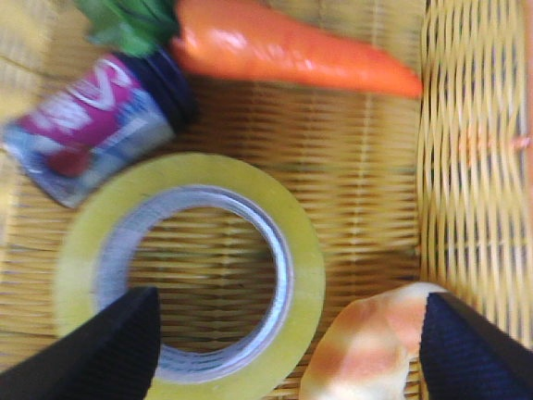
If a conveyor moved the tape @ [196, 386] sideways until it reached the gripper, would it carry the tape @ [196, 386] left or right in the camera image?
Right
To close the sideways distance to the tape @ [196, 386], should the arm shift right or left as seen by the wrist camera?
Left
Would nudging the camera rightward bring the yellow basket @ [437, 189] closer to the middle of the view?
Yes
